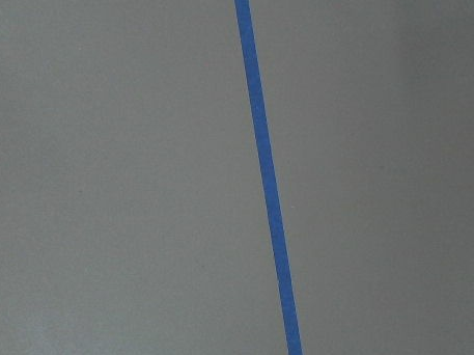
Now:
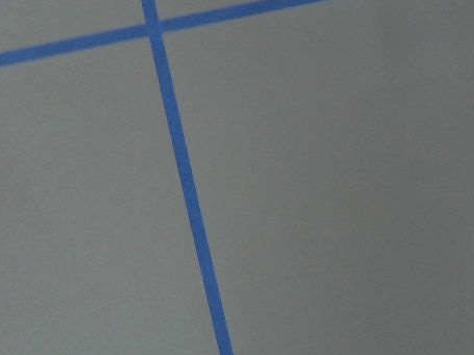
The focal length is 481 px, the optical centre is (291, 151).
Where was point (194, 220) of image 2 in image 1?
[260, 136]
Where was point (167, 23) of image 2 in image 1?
out of view
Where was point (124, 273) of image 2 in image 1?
[187, 184]
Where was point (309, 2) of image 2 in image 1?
out of view
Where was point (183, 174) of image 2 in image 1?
[251, 88]
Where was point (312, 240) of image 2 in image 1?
[379, 166]
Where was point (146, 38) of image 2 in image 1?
out of view
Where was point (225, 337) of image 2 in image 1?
[283, 258]
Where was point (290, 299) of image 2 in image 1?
[352, 225]
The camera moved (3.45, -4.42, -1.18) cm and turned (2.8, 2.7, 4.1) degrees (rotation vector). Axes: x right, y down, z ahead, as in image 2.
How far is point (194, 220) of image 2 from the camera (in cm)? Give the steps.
In image 1: (260, 136)
Lens distortion: small
With the camera's turn undone = (260, 136) rotated by (-2.8, -2.7, -4.1) degrees = (237, 163)
Shift in y = 163 − 220 = -57 px
Pixels from centre = 163 − 151 = 12 px
Depth = (focal length × move down − pixels from centre × move ahead) ÷ shift = (481 × (-4.42) − 12 × (-1.18)) ÷ (-57) = (-2126.02 − (-14.16)) ÷ (-57) = -2111.86 ÷ (-57) = 37.1 cm
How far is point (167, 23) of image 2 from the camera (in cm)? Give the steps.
In image 1: out of view, so can't triangulate
Depth ≈ 37.0 cm
